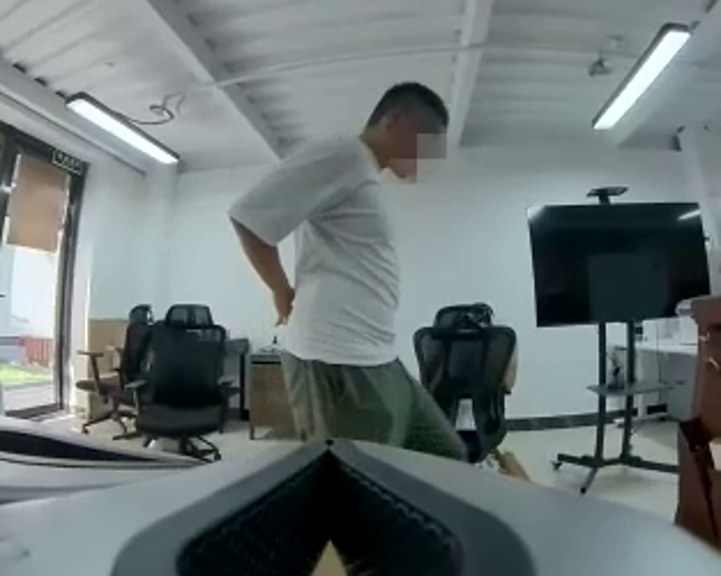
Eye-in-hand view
Checking: how far is the spot at pixel (47, 360) from my camera right now? In centimeters, please.

269 centimetres or so.

What's the distance to the spot at pixel (35, 130) from the camera position? In centimeters, please.

The spot at pixel (35, 130) sits about 216 centimetres away.

What distance separates the spot at pixel (431, 302) from the camera? In centimeters, please.

308 centimetres, roughly.

